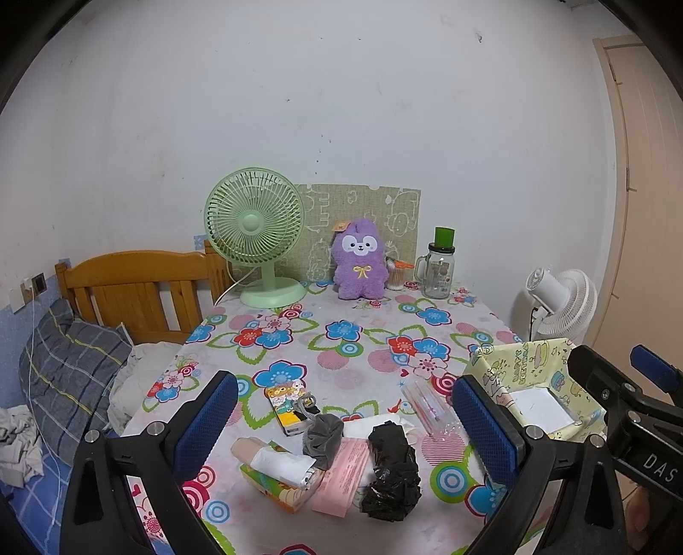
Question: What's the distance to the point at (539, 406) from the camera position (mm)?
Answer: Looking through the camera, the point at (539, 406) is about 293 mm away.

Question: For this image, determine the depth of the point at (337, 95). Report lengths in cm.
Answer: In this image, the depth of the point at (337, 95) is roughly 57.8 cm.

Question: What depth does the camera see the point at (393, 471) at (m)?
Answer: In camera coordinates, the point at (393, 471) has a depth of 0.197 m.

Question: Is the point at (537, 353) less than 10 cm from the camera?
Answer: No

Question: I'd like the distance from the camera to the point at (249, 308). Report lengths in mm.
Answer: In camera coordinates, the point at (249, 308) has a depth of 608 mm.

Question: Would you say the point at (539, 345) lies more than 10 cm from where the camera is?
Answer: Yes

